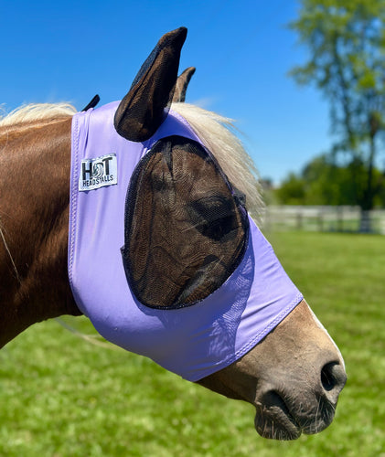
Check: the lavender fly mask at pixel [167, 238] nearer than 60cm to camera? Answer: No
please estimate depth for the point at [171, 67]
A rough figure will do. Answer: Depth: 101cm.
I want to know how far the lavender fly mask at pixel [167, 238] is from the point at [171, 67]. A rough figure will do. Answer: Roughly 26cm in a straight line.
